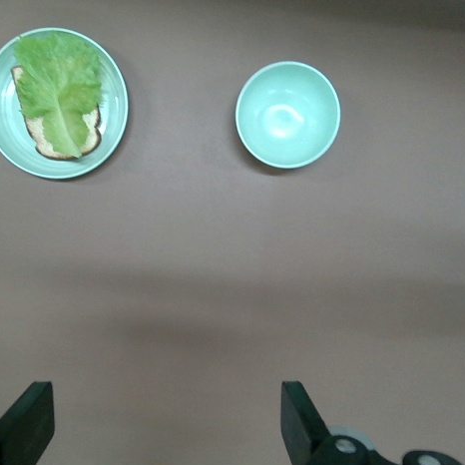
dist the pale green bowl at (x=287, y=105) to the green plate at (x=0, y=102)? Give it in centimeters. Somewhere around 39.9 cm.
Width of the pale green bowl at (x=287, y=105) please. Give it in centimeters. About 13.4 cm.
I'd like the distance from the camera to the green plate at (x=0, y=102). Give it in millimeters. I'd say 533 mm.
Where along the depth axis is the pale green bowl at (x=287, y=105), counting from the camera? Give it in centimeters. 53.2 cm from the camera.
